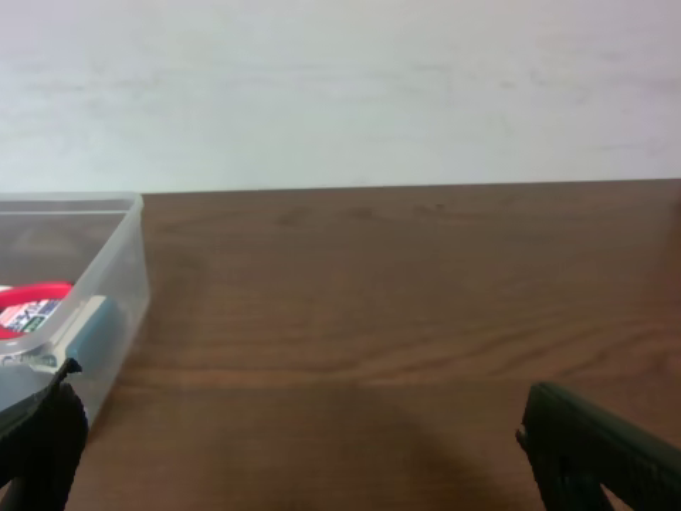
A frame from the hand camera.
deeper object, point column 355, row 26 vs the container near column 119, row 307: point column 355, row 26
distance from camera to point column 81, row 180: 57.1 centimeters
closest between point column 429, row 369 and point column 112, row 179: point column 429, row 369
point column 216, row 81 depth estimate: 52.5 centimeters
point column 430, row 31 range from camera: 52.5 centimeters
point column 641, row 94 z distance from camera: 59.6 centimeters
